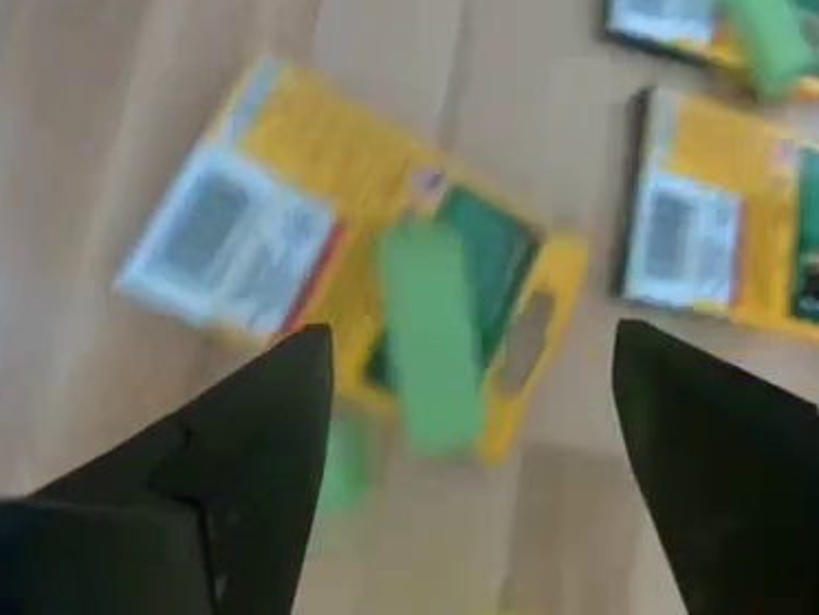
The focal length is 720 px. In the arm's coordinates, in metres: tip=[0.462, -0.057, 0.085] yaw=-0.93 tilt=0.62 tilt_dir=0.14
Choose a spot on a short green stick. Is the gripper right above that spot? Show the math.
Short green stick: at (428, 340)
Going straight down, the gripper lands at: (350, 354)
Error right in the image ~ 0.019 m
Error up in the image ~ 0.003 m
Image right, in the arm's axes = (cos(yaw), sin(yaw)) = (cos(-0.93), sin(-0.93)) = (0.598, -0.802)
Image up, in the arm's axes = (-sin(yaw), cos(yaw)) = (0.802, 0.598)
Move = error right * image right + error up * image up = 0.019 * (0.598, -0.802) + 0.003 * (0.802, 0.598) = (0.014, -0.013) m
New position = tip + move = (0.462, -0.057) + (0.014, -0.013) = (0.476, -0.070) m
Distance to move = sqrt(0.014**2 + (-0.013)**2) = 0.019 m
Lined up (within 0.02 m)? 0.019 < 0.02, so yes
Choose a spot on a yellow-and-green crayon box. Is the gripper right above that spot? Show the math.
Yellow-and-green crayon box: at (247, 230)
Going straight down, the gripper lands at: (350, 354)
Error right in the image ~ -0.028 m
Error up in the image ~ 0.032 m
Image right, in the arm's axes = (cos(yaw), sin(yaw)) = (cos(-0.93), sin(-0.93)) = (0.598, -0.802)
Image up, in the arm's axes = (-sin(yaw), cos(yaw)) = (0.802, 0.598)
Move = error right * image right + error up * image up = -0.028 * (0.598, -0.802) + 0.032 * (0.802, 0.598) = (0.009, 0.042) m
New position = tip + move = (0.462, -0.057) + (0.009, 0.042) = (0.471, -0.015) m
Distance to move = sqrt(0.009**2 + 0.042**2) = 0.043 m
Lined up (within 0.02 m)? 0.043 >= 0.02, so no
